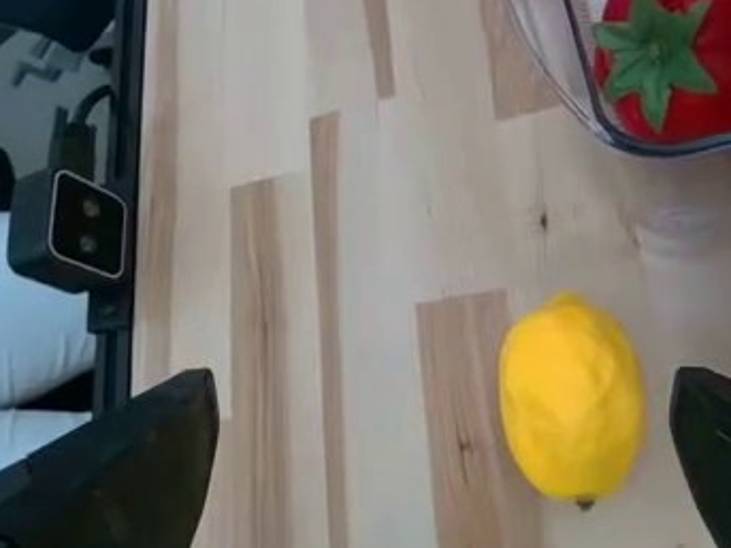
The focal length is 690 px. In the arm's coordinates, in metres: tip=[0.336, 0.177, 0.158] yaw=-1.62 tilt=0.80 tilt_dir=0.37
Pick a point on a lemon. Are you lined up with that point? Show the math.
Lemon: pixel (570, 401)
Where the gripper would land if it went straight down: (562, 473)
Error right in the image ≈ 0.006 m
Error up in the image ≈ 0.020 m
Image right, in the arm's axes = (cos(yaw), sin(yaw)) = (cos(-1.62), sin(-1.62)) = (-0.049, -0.999)
Image up, in the arm's axes = (-sin(yaw), cos(yaw)) = (0.999, -0.049)
Move = error right × image right + error up × image up = 0.006 × (-0.049, -0.999) + 0.020 × (0.999, -0.049) = (0.020, -0.007) m
Target = tip + move = (0.336, 0.177) + (0.020, -0.007) = (0.356, 0.170) m
Distance to move = √(0.020² + (-0.007)²) = 0.021 m
Lined up (within 0.02 m)? 0.021 ≥ 0.02, so no
